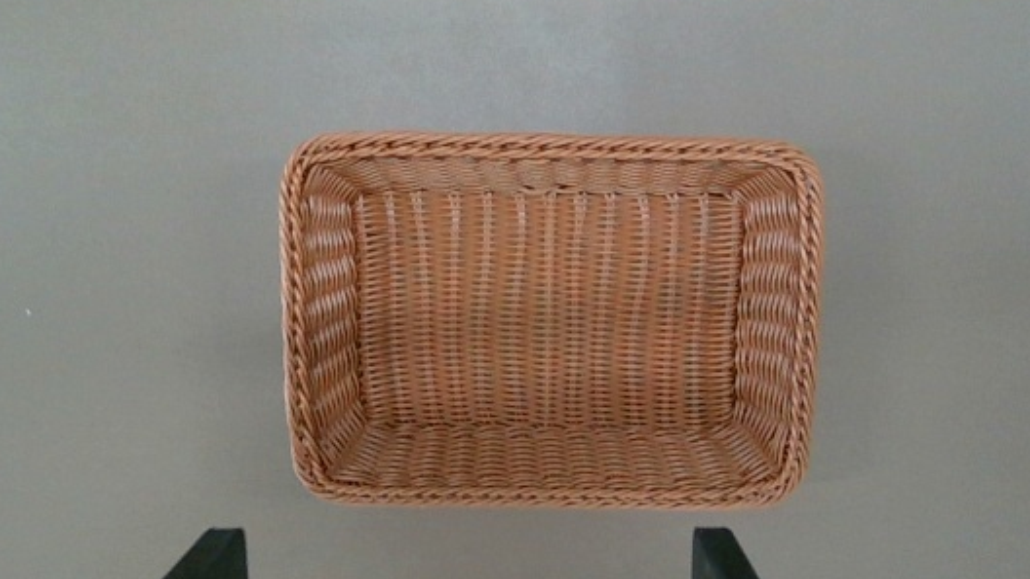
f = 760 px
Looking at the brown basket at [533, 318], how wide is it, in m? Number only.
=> 0.238
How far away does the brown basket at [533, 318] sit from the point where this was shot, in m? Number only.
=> 0.544
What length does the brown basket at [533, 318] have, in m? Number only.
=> 0.342
